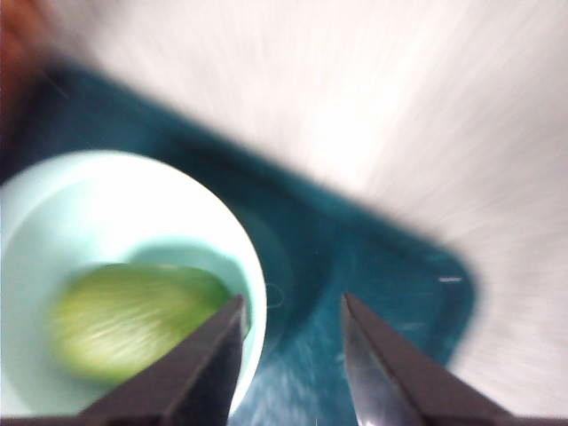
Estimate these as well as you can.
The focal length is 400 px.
Estimate the distance between the fingertips and the bowl located at (53, 222).
About 130 millimetres.
How far is the green avocado located at (124, 319) from my fingertips?
About 78 millimetres.
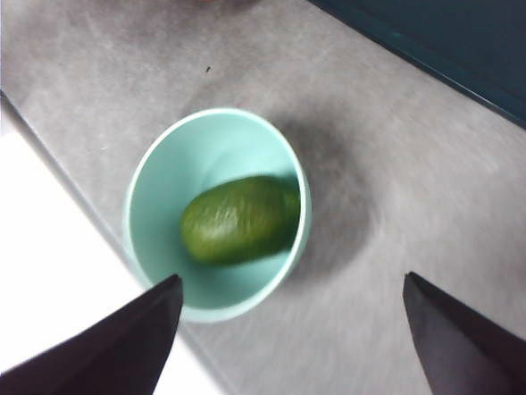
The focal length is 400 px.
Estimate the distance between the fingertips and the fruit located at (241, 220).
About 114 millimetres.
How far is the bowl located at (157, 178) from my fingertips?
About 170 millimetres.
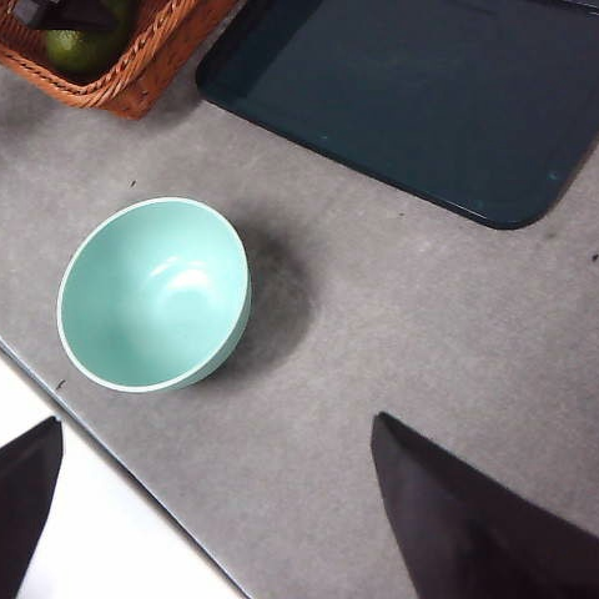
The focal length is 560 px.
Estimate the distance between the fingertips and the dark tray located at (407, 87).
About 325 millimetres.
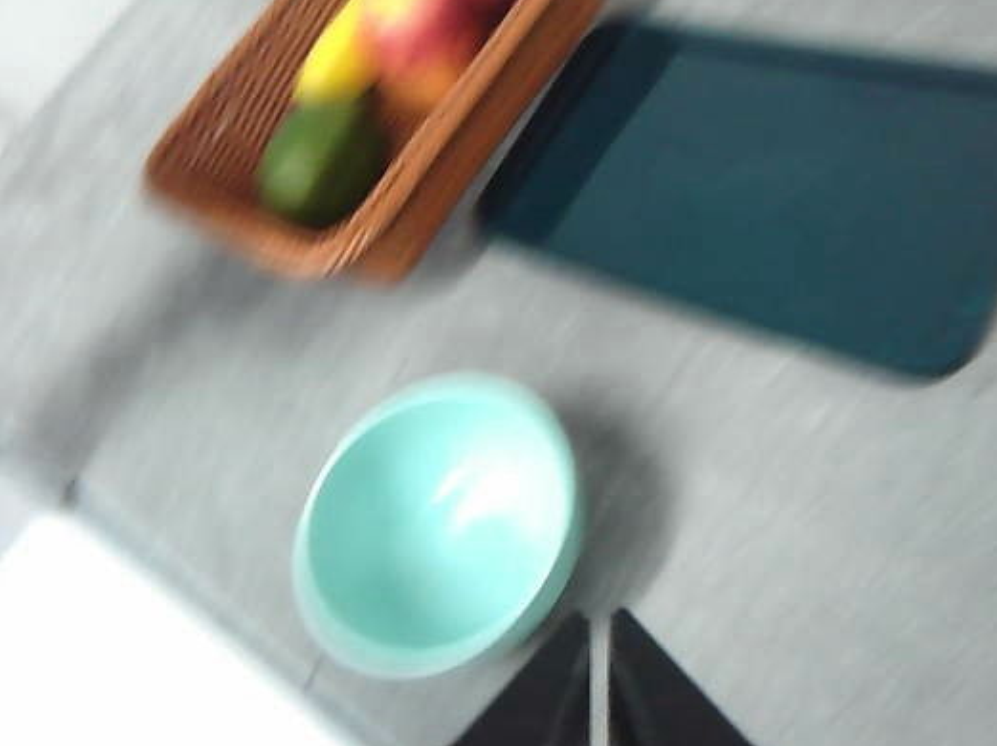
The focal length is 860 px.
Estimate the distance between the fingertips and the bowl located at (437, 523).
About 288 millimetres.
